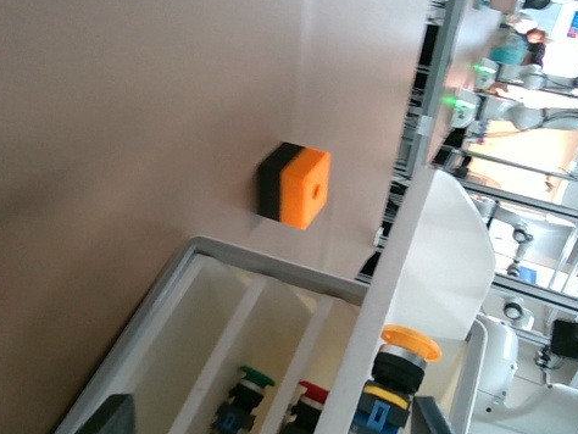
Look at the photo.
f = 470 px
- What's nearer the camera in this picture, the spot at pixel column 392, row 109 or the spot at pixel column 89, row 126?
= spot at pixel column 89, row 126
- What's nearer the camera in this picture, the spot at pixel column 61, row 415 or the spot at pixel column 142, row 294?
= spot at pixel column 61, row 415
- What's nearer the camera in this picture, the spot at pixel column 204, row 43 or the spot at pixel column 572, row 330?
= spot at pixel column 572, row 330
